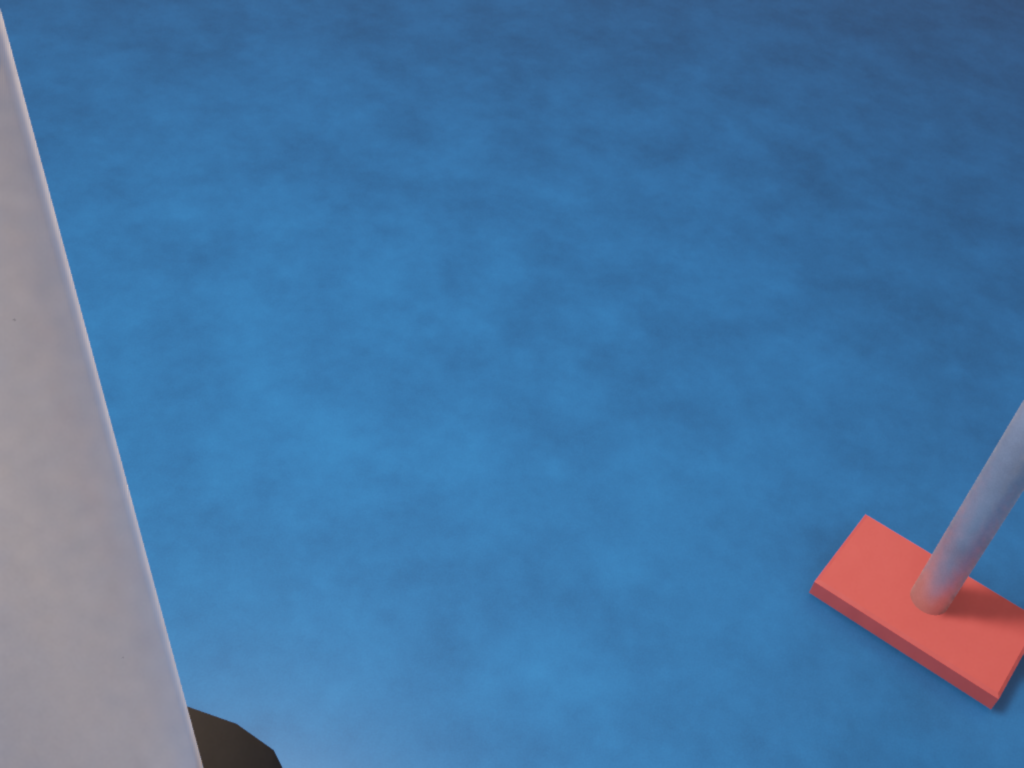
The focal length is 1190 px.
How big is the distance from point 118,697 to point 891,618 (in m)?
0.511

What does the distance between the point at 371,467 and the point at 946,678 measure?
0.365 meters

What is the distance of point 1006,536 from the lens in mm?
776

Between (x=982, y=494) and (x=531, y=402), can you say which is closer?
(x=982, y=494)

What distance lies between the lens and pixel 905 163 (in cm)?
108.8

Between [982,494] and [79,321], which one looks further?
[982,494]

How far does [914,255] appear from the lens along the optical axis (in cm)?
98.7

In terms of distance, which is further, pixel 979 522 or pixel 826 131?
pixel 826 131

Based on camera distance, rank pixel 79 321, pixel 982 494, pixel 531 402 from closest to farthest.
1. pixel 79 321
2. pixel 982 494
3. pixel 531 402

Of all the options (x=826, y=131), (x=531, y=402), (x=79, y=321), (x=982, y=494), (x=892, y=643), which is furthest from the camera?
(x=826, y=131)

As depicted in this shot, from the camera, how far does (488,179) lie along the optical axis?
3.259 ft

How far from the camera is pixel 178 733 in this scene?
35.4cm

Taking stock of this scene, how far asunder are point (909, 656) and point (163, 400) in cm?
48.8

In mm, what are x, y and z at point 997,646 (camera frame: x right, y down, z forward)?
(282, 153, 693)

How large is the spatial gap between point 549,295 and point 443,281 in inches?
3.16

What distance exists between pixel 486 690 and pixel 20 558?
1.402ft

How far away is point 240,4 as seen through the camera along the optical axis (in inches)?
45.38

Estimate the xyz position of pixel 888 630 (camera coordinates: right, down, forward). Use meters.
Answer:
(0.220, 0.144, 0.696)

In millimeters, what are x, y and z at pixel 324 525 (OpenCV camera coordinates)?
(-113, 85, 718)

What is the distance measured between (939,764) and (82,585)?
527 mm

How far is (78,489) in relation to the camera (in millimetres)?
261

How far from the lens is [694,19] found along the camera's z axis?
1.241 m

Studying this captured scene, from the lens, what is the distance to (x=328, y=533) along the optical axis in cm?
71.4
